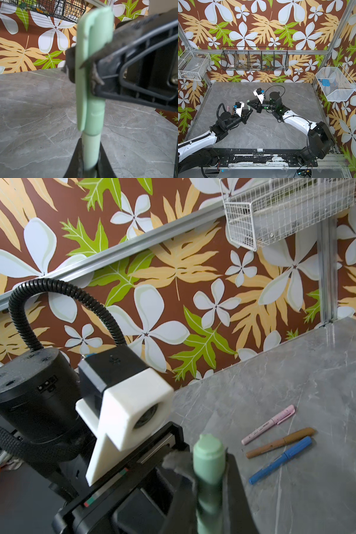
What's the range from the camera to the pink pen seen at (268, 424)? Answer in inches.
around 16.1 inches
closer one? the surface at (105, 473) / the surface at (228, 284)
the surface at (105, 473)
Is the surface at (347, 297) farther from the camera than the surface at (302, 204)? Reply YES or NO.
YES
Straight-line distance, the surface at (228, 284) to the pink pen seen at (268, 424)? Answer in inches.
around 15.2 inches
